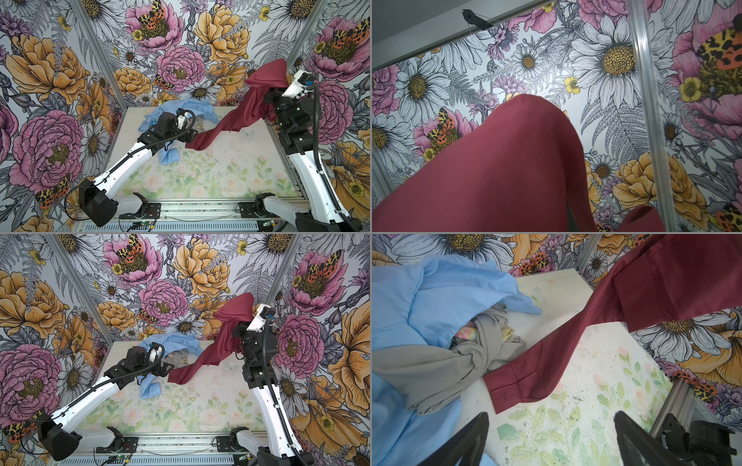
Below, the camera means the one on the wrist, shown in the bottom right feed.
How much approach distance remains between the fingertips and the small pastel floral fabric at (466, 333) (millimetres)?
227mm.
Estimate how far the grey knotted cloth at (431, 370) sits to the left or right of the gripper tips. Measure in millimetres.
Left: 214mm.
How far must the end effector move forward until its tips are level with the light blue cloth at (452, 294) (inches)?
9.4in.
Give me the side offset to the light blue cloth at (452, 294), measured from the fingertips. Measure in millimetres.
Left: 213mm.
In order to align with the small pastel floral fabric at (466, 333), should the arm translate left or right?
Left.
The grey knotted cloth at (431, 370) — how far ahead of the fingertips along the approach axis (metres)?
0.131m.
